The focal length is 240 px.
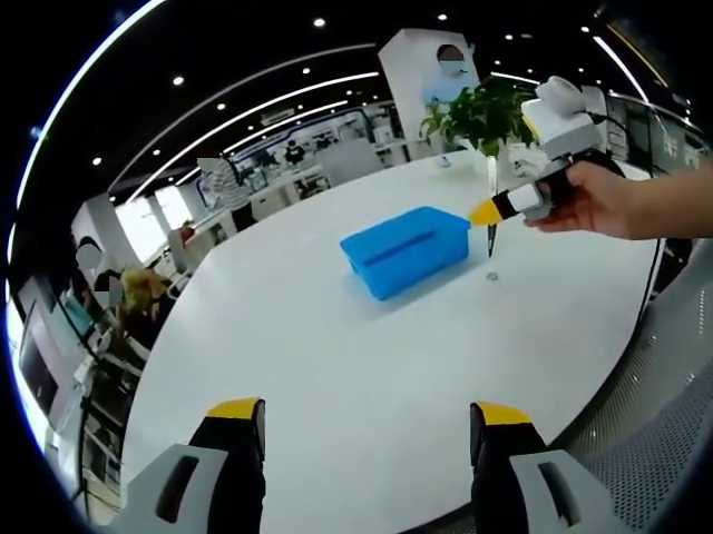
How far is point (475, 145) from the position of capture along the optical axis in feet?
1.801

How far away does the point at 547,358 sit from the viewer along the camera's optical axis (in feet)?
0.552

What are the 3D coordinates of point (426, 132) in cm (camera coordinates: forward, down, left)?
(62.5, -50.2, -18.3)

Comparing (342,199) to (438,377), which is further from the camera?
(342,199)

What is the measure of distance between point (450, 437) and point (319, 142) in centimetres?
577.8

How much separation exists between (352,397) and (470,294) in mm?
180

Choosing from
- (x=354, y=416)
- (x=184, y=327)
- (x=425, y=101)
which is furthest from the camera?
(x=425, y=101)

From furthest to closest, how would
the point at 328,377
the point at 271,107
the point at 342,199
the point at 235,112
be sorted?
the point at 271,107 → the point at 235,112 → the point at 342,199 → the point at 328,377

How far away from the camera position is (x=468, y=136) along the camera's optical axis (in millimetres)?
549

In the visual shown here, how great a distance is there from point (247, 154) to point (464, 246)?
5913mm

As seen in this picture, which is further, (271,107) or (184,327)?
(271,107)

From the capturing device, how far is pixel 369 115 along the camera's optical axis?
446.5 cm

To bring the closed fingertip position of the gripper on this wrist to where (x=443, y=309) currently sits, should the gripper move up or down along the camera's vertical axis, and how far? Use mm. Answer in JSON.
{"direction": "up", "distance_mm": 33}

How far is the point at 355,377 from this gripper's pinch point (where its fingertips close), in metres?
0.116

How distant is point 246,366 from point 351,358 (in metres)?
0.156

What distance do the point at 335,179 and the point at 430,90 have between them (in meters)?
2.255

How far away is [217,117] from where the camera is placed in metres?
2.779

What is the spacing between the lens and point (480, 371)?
0.189m

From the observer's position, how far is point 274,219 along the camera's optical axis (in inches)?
35.10

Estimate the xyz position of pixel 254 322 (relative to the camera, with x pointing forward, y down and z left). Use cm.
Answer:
(35.7, 5.7, 19.2)

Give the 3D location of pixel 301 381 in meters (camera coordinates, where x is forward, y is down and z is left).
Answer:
(0.240, 0.104, 0.076)

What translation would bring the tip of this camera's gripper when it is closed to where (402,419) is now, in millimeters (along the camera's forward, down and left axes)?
(62, 54, -25)

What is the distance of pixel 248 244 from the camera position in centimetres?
73.8

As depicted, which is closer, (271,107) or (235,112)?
(235,112)

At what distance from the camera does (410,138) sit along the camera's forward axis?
303.0 cm

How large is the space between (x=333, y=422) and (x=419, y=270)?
20.9 centimetres

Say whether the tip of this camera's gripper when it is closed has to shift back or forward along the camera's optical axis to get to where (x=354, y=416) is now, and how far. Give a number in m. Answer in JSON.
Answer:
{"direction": "forward", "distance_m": 0.076}
